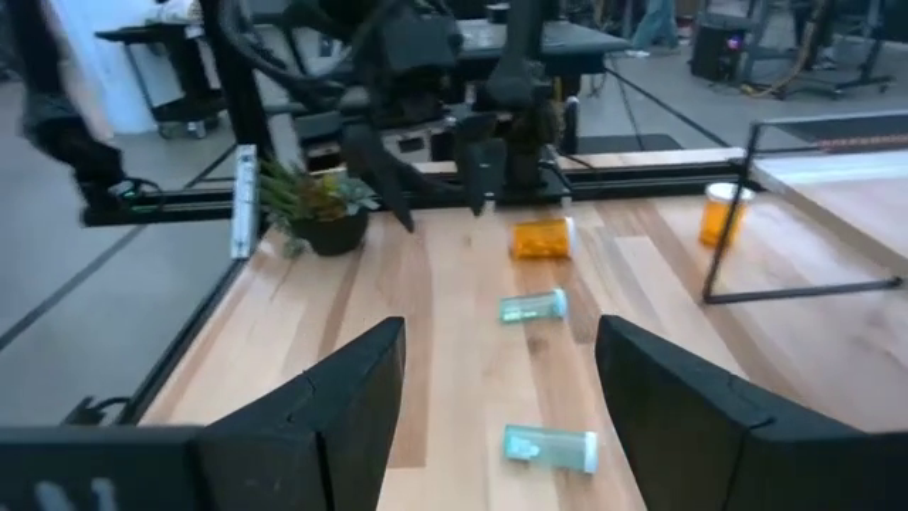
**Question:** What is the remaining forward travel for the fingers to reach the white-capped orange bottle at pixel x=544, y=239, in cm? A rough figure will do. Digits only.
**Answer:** 40

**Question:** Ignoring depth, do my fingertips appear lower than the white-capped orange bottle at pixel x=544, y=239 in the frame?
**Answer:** Yes.

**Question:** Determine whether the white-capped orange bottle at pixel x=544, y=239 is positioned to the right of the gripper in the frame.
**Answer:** Yes.

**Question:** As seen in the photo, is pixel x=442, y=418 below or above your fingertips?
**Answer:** Below.

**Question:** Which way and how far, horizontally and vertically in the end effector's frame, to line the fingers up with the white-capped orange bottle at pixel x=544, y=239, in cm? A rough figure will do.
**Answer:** 8 to the right, 11 down

